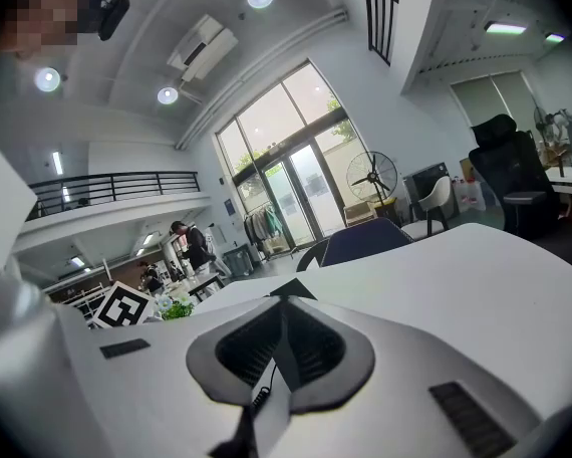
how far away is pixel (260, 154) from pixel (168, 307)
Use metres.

About 4.22 m, straight-line.

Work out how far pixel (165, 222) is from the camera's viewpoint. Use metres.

Somewhere near 4.61 m.

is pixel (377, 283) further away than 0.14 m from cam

yep

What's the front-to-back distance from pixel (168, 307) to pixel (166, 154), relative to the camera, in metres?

3.57 m behind.

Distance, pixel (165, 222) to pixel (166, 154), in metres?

Around 2.36 m.

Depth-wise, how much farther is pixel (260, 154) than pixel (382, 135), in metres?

by 1.52 m

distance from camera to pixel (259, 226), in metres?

Roughly 3.72 m.

